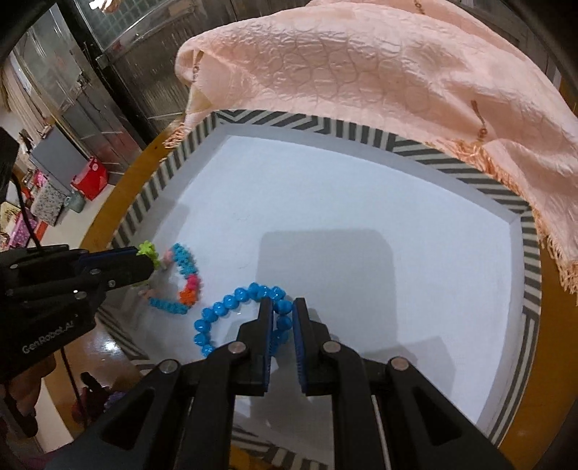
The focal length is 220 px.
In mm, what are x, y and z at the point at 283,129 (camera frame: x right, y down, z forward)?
(4, -110, 186)

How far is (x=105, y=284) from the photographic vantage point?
9.9cm

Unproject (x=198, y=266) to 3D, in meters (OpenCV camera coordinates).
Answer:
(-0.062, 0.015, 0.162)

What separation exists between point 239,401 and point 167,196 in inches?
7.17

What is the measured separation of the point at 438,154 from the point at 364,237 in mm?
93

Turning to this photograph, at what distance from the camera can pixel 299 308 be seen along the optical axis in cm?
10.6

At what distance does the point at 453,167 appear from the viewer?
128 mm

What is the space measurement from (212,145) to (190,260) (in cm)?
12.8

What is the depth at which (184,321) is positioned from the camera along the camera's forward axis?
146 mm

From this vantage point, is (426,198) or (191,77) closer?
(426,198)

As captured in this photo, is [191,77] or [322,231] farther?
[191,77]

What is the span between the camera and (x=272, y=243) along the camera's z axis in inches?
6.22

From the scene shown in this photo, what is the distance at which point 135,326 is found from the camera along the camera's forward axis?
0.492 ft

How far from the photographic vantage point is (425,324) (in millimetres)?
114

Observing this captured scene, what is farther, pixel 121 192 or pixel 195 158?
pixel 121 192

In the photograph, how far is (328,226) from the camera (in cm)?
15.5

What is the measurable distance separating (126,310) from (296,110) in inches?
11.04

